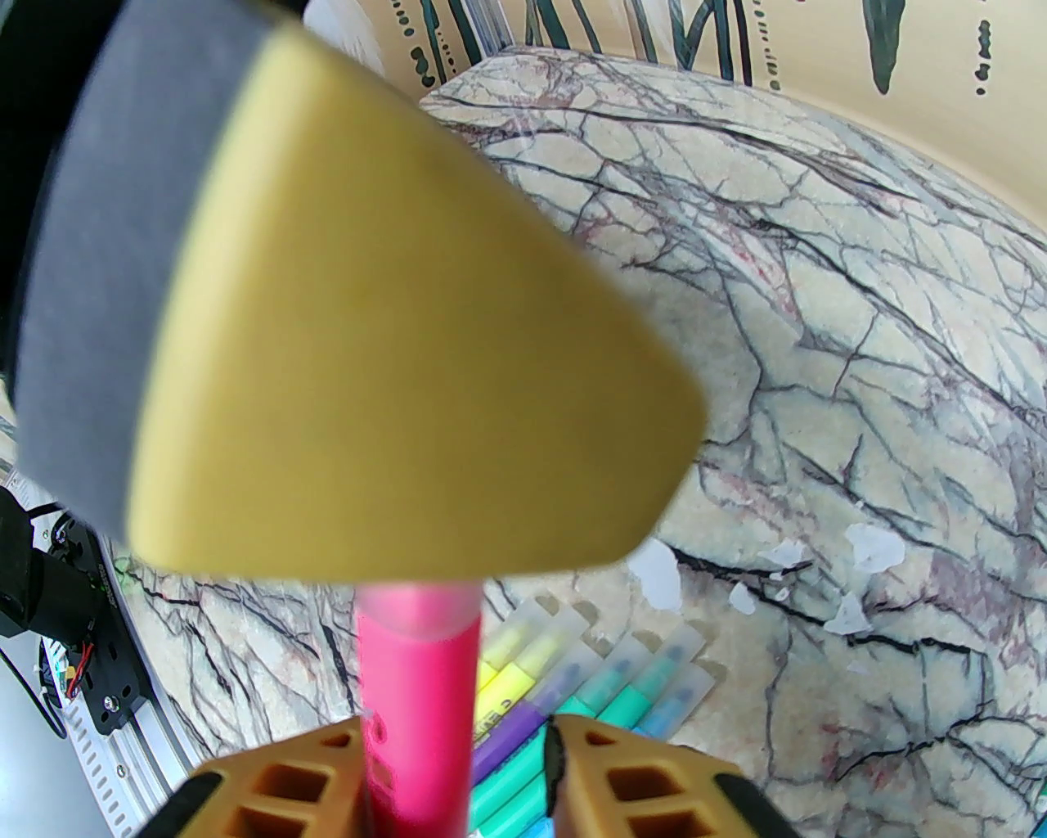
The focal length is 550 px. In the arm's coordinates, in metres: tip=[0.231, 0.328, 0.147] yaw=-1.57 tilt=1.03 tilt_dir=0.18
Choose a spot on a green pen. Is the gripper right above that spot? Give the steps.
Green pen: pixel (631, 655)
Going straight down, the gripper lands at: (484, 697)
Offset right in the picture ≈ 0.024 m
Offset up in the picture ≈ 0.017 m
Picture right, in the arm's axes = (cos(yaw), sin(yaw)) = (cos(-1.57), sin(-1.57)) = (0.001, -1.000)
Picture up, in the arm's axes = (-sin(yaw), cos(yaw)) = (1.000, 0.001)
Move = offset right × picture right + offset up × picture up = 0.024 × (0.001, -1.000) + 0.017 × (1.000, 0.001) = (0.017, -0.024) m
Goal = tip + move = (0.231, 0.328) + (0.017, -0.024) = (0.248, 0.304) m
Distance to move = √(0.017² + (-0.024)²) = 0.029 m
Lined up (within 0.02 m)? 0.029 ≥ 0.02, so no
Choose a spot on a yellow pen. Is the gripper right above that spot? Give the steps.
Yellow pen: pixel (510, 685)
Going straight down, the gripper lands at: (484, 697)
Offset right in the picture ≈ -0.028 m, after correcting for the viewing angle (in raw pixels, the point is right of the landing spot)
Offset up in the picture ≈ 0.009 m
Picture right, in the arm's axes = (cos(yaw), sin(yaw)) = (cos(-1.57), sin(-1.57)) = (0.001, -1.000)
Picture up, in the arm's axes = (-sin(yaw), cos(yaw)) = (1.000, 0.001)
Move = offset right × picture right + offset up × picture up = -0.028 × (0.001, -1.000) + 0.009 × (1.000, 0.001) = (0.009, 0.028) m
Goal = tip + move = (0.231, 0.328) + (0.009, 0.028) = (0.240, 0.356) m
Distance to move = √(0.009² + 0.028²) = 0.029 m
Lined up (within 0.02 m)? 0.029 ≥ 0.02, so no
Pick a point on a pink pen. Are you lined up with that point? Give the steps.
Pink pen: pixel (412, 763)
Going straight down, the gripper lands at: (484, 697)
Offset right in the picture ≈ -0.002 m
Offset up in the picture ≈ -0.010 m
Picture right, in the arm's axes = (cos(yaw), sin(yaw)) = (cos(-1.57), sin(-1.57)) = (0.001, -1.000)
Picture up, in the arm's axes = (-sin(yaw), cos(yaw)) = (1.000, 0.001)
Move = offset right × picture right + offset up × picture up = -0.002 × (0.001, -1.000) + (-0.010) × (1.000, 0.001) = (-0.010, 0.002) m
Goal = tip + move = (0.231, 0.328) + (-0.010, 0.002) = (0.221, 0.330) m
Distance to move = √((-0.010)² + 0.002²) = 0.010 m
Lined up (within 0.02 m)? 0.010 < 0.02, so yes
